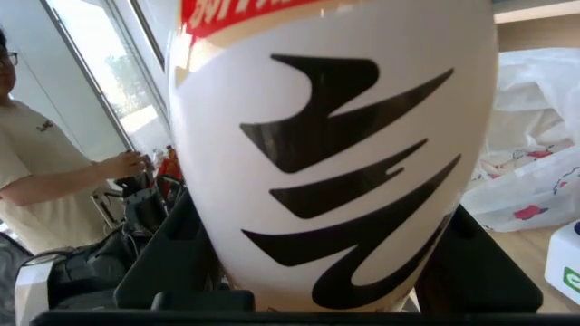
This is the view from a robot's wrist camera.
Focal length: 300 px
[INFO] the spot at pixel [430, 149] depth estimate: 0.055 m
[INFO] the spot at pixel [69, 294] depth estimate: 0.481 m
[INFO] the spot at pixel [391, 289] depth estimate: 0.075 m
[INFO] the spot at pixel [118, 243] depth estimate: 0.470 m
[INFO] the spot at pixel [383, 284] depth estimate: 0.073 m
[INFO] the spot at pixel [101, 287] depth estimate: 0.474 m
